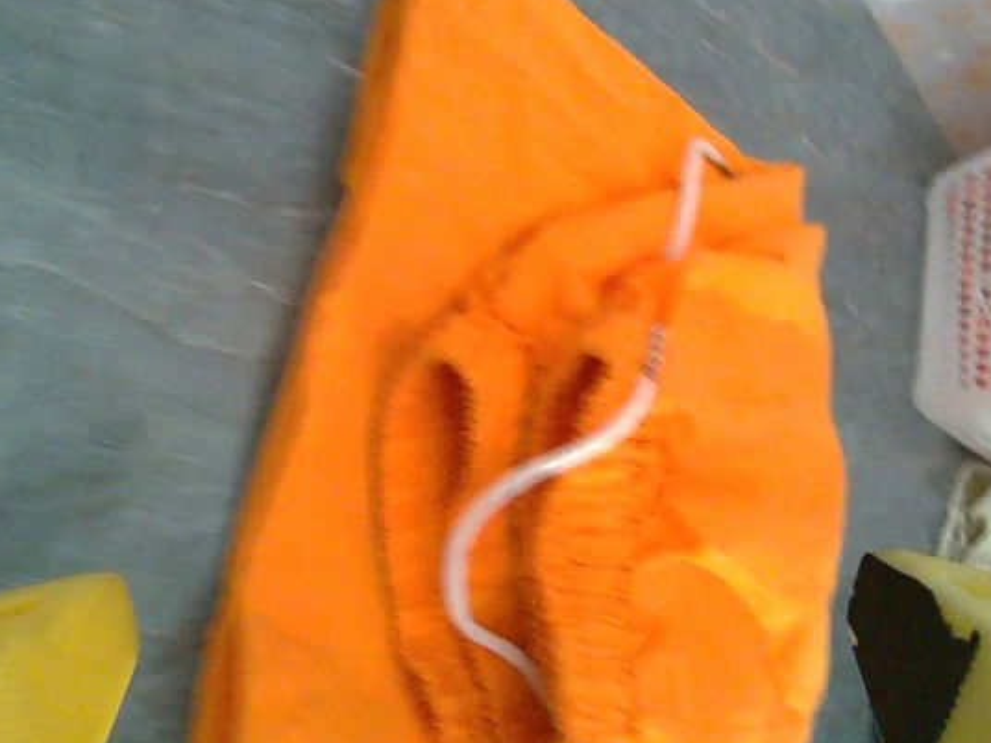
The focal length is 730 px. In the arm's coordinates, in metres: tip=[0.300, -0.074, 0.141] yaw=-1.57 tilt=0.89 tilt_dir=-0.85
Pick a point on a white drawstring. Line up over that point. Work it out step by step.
White drawstring: pixel (546, 468)
Going straight down, the gripper lands at: (157, 488)
Error right in the picture ≈ 0.094 m
Error up in the picture ≈ 0.001 m
Picture right, in the arm's axes = (cos(yaw), sin(yaw)) = (cos(-1.57), sin(-1.57)) = (0.001, -1.000)
Picture up, in the arm's axes = (-sin(yaw), cos(yaw)) = (1.000, 0.001)
Move = error right × picture right + error up × picture up = 0.094 × (0.001, -1.000) + 0.001 × (1.000, 0.001) = (0.001, -0.094) m
New position = tip + move = (0.300, -0.074) + (0.001, -0.094) = (0.301, -0.168) m
Distance to move = √(0.001² + (-0.094)²) = 0.094 m
Lined up to begin with (within 0.02 m)? 0.094 ≥ 0.02, so no
